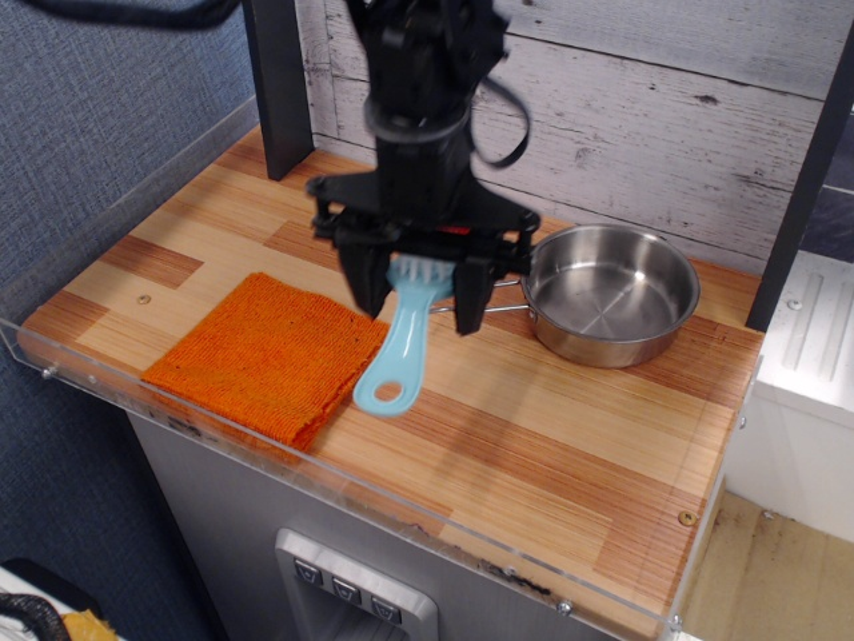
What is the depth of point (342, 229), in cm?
35.4
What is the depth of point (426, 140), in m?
0.300
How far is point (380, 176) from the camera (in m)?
0.327
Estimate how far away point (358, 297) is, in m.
0.380
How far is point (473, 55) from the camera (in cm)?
28.9
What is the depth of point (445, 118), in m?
0.304
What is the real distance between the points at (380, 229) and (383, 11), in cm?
9.7
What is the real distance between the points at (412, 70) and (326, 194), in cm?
8.1
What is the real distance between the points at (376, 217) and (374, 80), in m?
0.078
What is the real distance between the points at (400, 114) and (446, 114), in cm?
1.7
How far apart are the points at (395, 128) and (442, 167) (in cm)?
2.6
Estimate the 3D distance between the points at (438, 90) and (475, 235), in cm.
7.1
